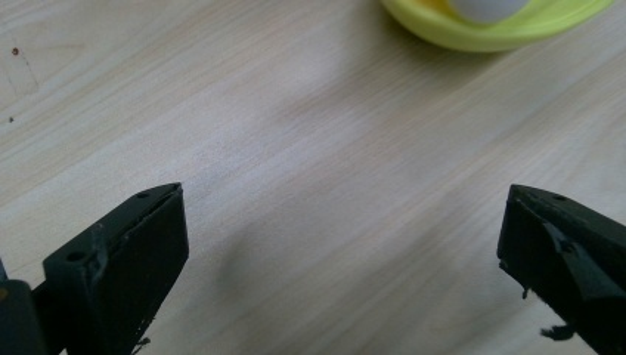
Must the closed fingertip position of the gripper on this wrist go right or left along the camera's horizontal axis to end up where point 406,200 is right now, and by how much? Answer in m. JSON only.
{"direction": "right", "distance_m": 0.024}

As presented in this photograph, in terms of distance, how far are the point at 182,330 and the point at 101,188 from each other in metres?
0.061

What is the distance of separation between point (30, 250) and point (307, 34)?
13.5 centimetres

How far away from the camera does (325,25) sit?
138 millimetres

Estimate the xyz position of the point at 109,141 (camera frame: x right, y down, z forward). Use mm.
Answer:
(-80, -14, 126)

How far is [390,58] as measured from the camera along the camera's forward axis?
133mm

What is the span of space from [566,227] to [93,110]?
161 millimetres

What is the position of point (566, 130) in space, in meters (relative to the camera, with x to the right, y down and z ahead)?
(0.097, -0.018, 0.122)

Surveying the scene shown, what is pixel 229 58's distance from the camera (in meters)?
0.135

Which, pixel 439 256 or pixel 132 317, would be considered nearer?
pixel 132 317

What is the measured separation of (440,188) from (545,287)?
5.0cm

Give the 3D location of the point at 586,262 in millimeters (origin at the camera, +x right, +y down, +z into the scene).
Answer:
(54, 17, 63)

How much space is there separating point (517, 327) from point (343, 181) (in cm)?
7.5

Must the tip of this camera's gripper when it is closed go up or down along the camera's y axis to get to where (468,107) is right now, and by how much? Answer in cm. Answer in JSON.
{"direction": "up", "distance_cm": 3.5}

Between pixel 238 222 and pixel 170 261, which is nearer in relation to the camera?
pixel 170 261

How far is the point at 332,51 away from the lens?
134mm

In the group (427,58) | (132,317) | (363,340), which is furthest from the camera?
(427,58)

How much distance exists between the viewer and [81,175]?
4.82 inches

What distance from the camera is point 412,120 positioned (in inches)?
4.92

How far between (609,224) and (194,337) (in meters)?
0.116

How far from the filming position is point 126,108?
129mm

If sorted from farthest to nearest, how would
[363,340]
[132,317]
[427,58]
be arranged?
[427,58] → [363,340] → [132,317]

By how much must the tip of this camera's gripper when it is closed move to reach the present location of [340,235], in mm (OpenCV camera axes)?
(0, 13, 0)

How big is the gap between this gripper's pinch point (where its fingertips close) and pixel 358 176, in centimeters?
1.2

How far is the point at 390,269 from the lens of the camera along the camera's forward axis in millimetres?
110

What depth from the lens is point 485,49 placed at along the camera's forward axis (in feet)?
0.343

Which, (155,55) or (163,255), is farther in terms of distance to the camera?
(155,55)
